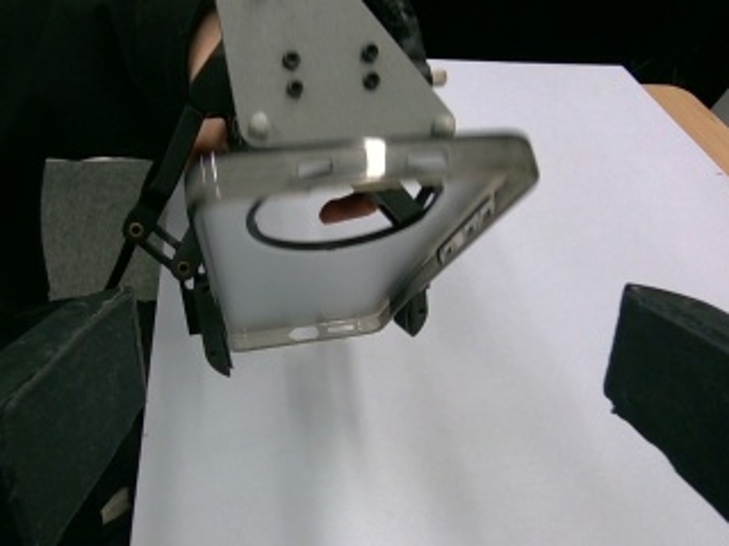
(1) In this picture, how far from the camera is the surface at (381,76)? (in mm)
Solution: 131mm
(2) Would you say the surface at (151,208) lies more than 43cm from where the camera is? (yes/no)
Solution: no
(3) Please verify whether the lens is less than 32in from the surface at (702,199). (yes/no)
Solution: yes
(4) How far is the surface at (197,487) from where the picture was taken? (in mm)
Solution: 234mm
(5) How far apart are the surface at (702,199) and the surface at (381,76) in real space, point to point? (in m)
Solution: 0.44m
